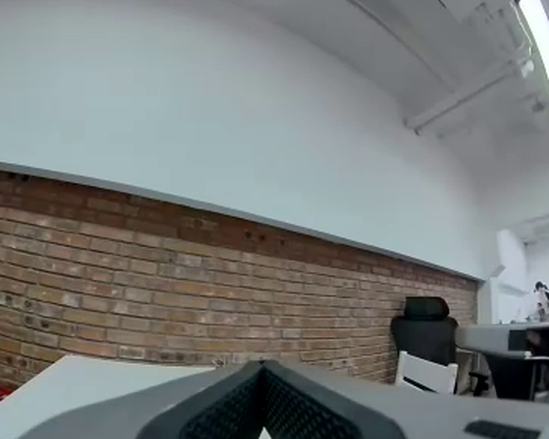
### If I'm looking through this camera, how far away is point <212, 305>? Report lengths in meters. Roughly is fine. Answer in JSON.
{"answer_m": 0.91}

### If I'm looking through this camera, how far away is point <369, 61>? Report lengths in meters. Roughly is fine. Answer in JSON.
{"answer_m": 1.80}

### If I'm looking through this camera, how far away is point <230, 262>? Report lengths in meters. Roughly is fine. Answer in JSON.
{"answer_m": 1.01}

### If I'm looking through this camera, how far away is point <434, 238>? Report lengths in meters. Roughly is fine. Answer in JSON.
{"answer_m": 1.71}

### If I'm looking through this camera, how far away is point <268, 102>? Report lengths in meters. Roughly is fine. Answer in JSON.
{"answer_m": 1.22}

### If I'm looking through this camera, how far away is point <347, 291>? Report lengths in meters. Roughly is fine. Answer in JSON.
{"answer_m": 1.28}

